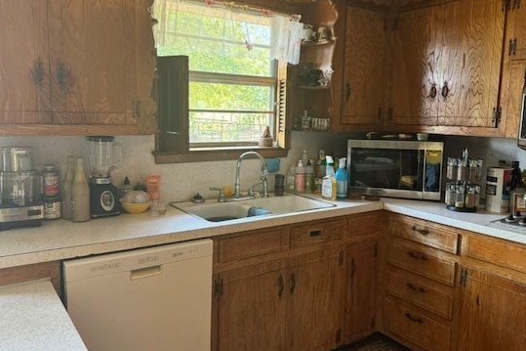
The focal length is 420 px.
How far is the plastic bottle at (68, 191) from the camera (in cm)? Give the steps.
Edge pixels: (70, 155), (65, 219)
Actual size ~ 30.7 cm
Size in pixels = sqrt((70 - 65)**2 + (219 - 155)**2) = 64 px
Distance from the camera = focal length * actual size / size in pixels = 420 * 30.7 / 64 = 201.5 cm
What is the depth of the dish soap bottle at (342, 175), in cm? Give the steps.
Edge pixels: (342, 157), (341, 199)
Actual size ~ 27.2 cm
Size in pixels = sqrt((342 - 341)**2 + (199 - 157)**2) = 42 px
Distance from the camera = focal length * actual size / size in pixels = 420 * 27.2 / 42 = 272.0 cm
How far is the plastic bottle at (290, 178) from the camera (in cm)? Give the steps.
Edge pixels: (290, 165), (290, 191)
Actual size ~ 18.3 cm
Size in pixels = 191 - 165 = 26 px
Distance from the camera = focal length * actual size / size in pixels = 420 * 18.3 / 26 = 295.6 cm
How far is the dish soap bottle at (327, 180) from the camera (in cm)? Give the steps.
Edge pixels: (329, 155), (328, 199)
Actual size ~ 28.3 cm
Size in pixels = sqrt((329 - 328)**2 + (199 - 155)**2) = 44 px
Distance from the camera = focal length * actual size / size in pixels = 420 * 28.3 / 44 = 270.1 cm
